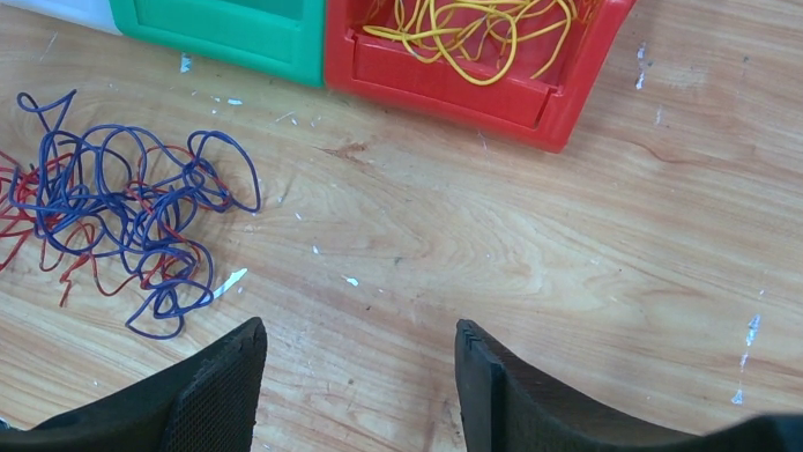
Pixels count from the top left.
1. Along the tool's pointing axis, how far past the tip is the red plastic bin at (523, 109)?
0.116 meters
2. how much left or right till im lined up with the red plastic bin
0.069 meters to the right
